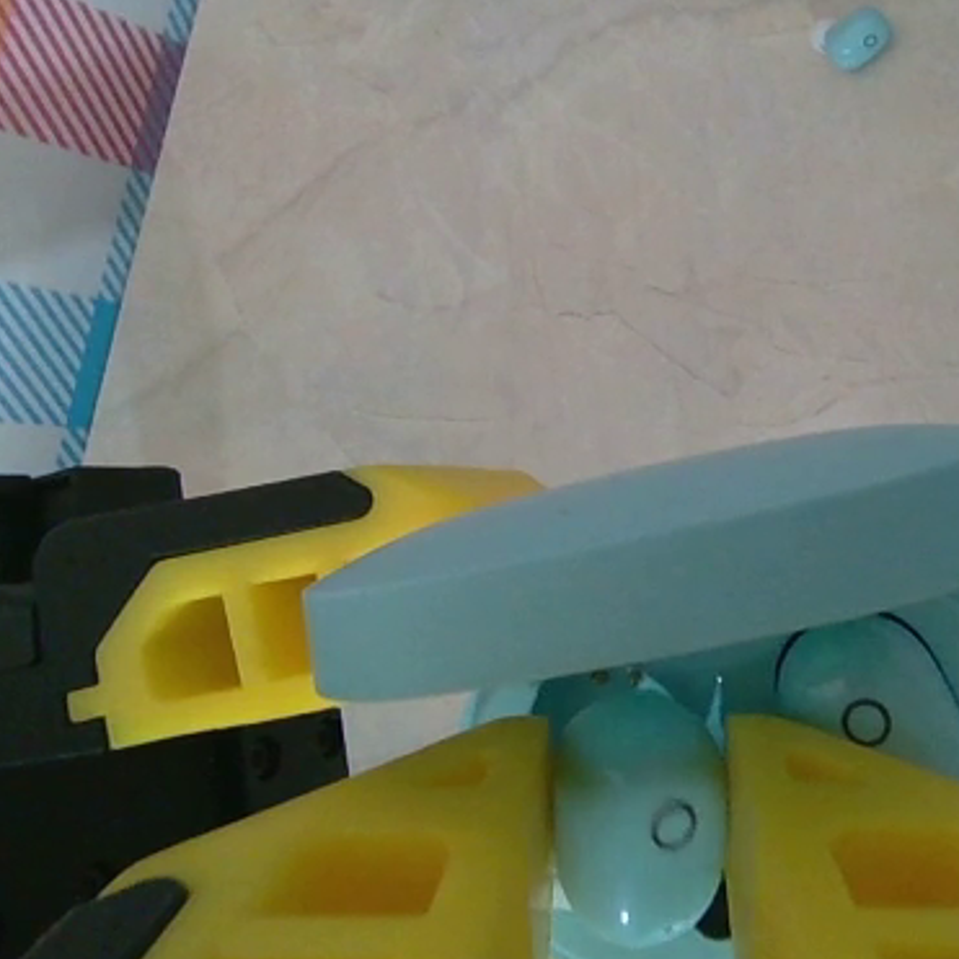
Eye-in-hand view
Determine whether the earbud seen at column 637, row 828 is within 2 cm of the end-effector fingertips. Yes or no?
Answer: yes
